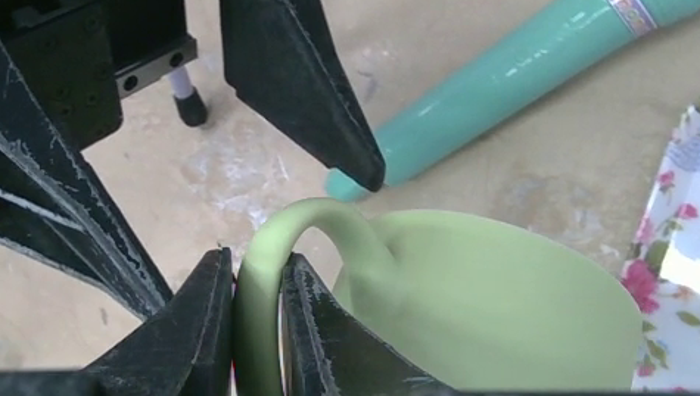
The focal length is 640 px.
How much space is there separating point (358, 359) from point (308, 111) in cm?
12.6

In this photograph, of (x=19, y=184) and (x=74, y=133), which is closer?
(x=19, y=184)

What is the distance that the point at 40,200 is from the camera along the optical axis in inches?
6.25

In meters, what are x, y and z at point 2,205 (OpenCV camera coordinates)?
(-0.104, 0.002, 0.180)

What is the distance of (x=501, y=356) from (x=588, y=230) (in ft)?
0.501

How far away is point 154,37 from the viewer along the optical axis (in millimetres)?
216

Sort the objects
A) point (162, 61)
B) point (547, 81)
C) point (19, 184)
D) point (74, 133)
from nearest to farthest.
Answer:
point (19, 184) → point (74, 133) → point (162, 61) → point (547, 81)

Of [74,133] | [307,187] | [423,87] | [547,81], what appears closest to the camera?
[74,133]

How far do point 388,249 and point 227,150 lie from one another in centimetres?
28.0

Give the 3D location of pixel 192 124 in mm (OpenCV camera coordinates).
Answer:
(-112, -52, 440)

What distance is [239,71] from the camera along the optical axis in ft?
0.713

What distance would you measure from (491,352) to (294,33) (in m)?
0.104

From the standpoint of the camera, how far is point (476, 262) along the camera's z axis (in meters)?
0.165

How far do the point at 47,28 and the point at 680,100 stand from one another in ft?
0.846

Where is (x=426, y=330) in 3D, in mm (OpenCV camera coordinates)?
(19, 34, 169)

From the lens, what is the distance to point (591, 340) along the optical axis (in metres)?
0.174

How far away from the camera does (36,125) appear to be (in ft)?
0.461

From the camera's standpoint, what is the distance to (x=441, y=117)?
1.044 ft

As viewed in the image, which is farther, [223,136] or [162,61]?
[223,136]

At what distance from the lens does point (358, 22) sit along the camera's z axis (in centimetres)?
38.9

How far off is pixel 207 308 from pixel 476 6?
0.951ft

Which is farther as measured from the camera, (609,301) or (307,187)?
(307,187)

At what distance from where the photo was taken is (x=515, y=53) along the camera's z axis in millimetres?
299
